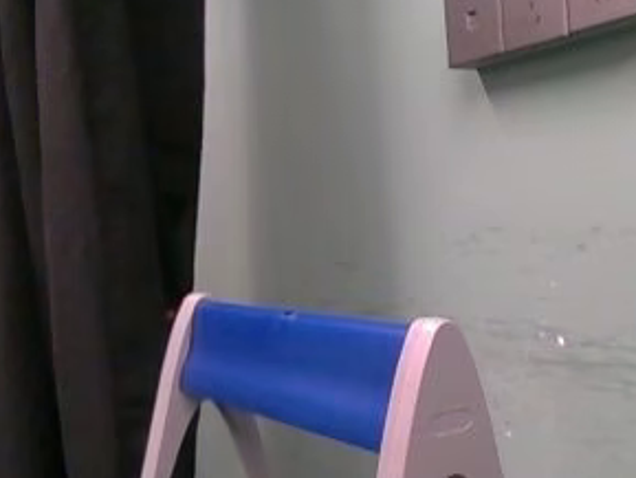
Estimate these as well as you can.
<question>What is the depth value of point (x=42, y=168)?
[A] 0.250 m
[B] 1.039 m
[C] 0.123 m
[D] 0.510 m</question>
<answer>B</answer>
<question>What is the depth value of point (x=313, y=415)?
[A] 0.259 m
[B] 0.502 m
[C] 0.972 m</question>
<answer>B</answer>
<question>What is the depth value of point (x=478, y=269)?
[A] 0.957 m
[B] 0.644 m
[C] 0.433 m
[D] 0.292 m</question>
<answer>A</answer>
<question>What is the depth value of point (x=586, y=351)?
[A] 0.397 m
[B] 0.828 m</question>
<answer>B</answer>
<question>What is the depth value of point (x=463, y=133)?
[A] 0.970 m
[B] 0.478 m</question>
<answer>A</answer>
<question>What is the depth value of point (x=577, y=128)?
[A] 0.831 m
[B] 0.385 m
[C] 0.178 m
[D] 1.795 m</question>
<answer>A</answer>
